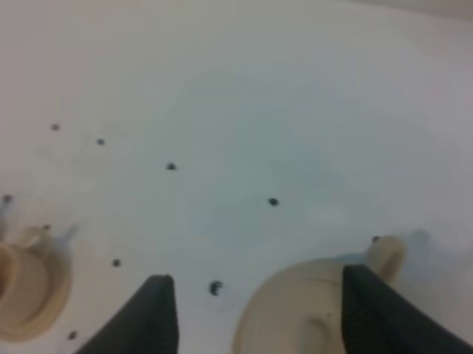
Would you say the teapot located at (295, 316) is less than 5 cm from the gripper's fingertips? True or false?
false

